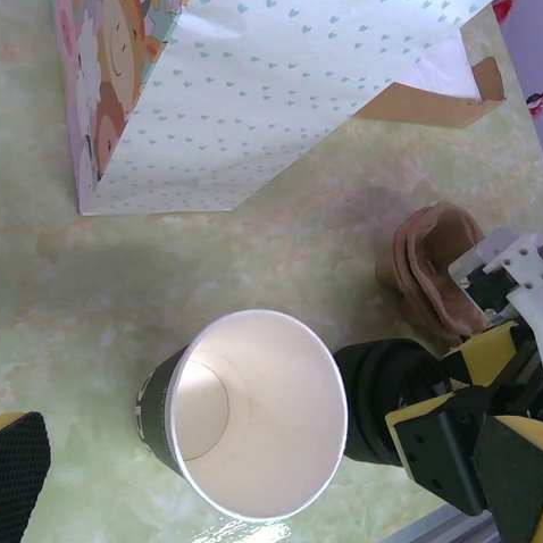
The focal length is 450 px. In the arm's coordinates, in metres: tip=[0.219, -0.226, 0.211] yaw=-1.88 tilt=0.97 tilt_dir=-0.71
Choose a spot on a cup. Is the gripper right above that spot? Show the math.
Cup: at (241, 412)
Where the gripper would land: (90, 422)
Error right in the image ~ 0.090 m
Error up in the image ~ 0.009 m
Image right, in the arm's axes = (cos(yaw), sin(yaw)) = (cos(-1.88), sin(-1.88)) = (-0.304, -0.953)
Image up, in the arm's axes = (-sin(yaw), cos(yaw)) = (0.953, -0.304)
Move = error right * image right + error up * image up = 0.090 * (-0.304, -0.953) + 0.009 * (0.953, -0.304) = (-0.019, -0.089) m
Goal = tip + move = (0.219, -0.226) + (-0.019, -0.089) = (0.200, -0.315) m
Length of the move = sqrt((-0.019)**2 + (-0.089)**2) = 0.091 m
Lined up (within 0.02 m)? 0.091 >= 0.02, so no
